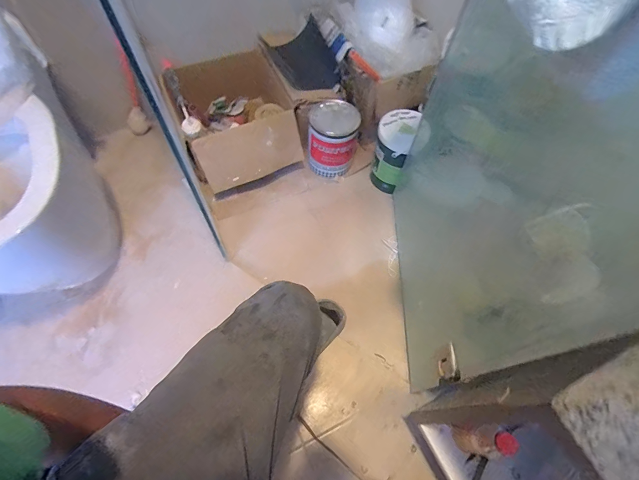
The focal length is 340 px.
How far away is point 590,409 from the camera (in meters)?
0.224

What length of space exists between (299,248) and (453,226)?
0.468 m

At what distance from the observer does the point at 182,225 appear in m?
1.058

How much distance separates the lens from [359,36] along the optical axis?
3.542 feet

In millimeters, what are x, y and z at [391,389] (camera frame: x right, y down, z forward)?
(185, 384, 864)

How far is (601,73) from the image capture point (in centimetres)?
80.0

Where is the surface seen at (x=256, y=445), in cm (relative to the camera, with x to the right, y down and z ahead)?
(-7.1, 23.3, 38.1)

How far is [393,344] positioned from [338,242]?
35.0 cm

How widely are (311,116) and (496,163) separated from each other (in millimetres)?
585

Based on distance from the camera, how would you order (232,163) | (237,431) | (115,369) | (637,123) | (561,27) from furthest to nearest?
(232,163) → (115,369) → (637,123) → (237,431) → (561,27)

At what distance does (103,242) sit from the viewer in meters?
0.979

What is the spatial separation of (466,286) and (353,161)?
59.4 cm

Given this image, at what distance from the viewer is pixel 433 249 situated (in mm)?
996

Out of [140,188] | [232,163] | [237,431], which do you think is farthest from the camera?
[140,188]

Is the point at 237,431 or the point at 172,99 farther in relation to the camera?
the point at 172,99

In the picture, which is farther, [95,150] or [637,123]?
[95,150]

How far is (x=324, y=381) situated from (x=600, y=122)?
3.087 ft

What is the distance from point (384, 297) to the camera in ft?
3.367

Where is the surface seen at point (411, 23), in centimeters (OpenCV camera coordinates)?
(29.4, -68.8, 106.9)

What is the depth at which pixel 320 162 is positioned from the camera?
1.166m

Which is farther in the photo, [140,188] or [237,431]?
[140,188]

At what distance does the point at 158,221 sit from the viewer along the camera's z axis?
1.050 metres

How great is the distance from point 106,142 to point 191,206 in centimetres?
49.5
